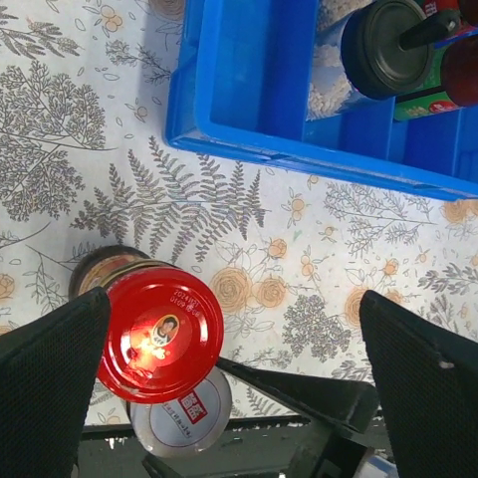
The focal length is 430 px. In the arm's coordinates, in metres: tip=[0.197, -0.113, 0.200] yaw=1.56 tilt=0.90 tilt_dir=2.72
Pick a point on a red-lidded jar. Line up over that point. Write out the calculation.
Red-lidded jar: at (164, 329)
Where the gripper would land: (182, 275)
Error right in the picture ≈ -0.009 m
Error up in the picture ≈ -0.025 m
Picture right, in the arm's axes = (cos(yaw), sin(yaw)) = (cos(1.56), sin(1.56)) = (0.011, 1.000)
Picture up, in the arm's axes = (-sin(yaw), cos(yaw)) = (-1.000, 0.011)
Move = error right × picture right + error up × picture up = -0.009 × (0.011, 1.000) + (-0.025) × (-1.000, 0.011) = (0.025, -0.009) m
Goal = tip + move = (0.197, -0.113) + (0.025, -0.009) = (0.222, -0.122) m
Distance to move = √(0.025² + (-0.009)²) = 0.027 m
Lined up before moving (within 0.02 m)? 0.027 ≥ 0.02, so no
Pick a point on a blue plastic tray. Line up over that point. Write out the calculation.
Blue plastic tray: at (235, 30)
Where the gripper would land: (182, 275)
Error right in the picture ≈ 0.089 m
Error up in the picture ≈ 0.176 m
Picture right, in the arm's axes = (cos(yaw), sin(yaw)) = (cos(1.56), sin(1.56)) = (0.011, 1.000)
Picture up, in the arm's axes = (-sin(yaw), cos(yaw)) = (-1.000, 0.011)
Move = error right × picture right + error up × picture up = 0.089 × (0.011, 1.000) + 0.176 × (-1.000, 0.011) = (-0.175, 0.091) m
Goal = tip + move = (0.197, -0.113) + (-0.175, 0.091) = (0.022, -0.022) m
Distance to move = √((-0.175)² + 0.091²) = 0.197 m
Lined up before moving (within 0.02 m)? 0.197 ≥ 0.02, so no
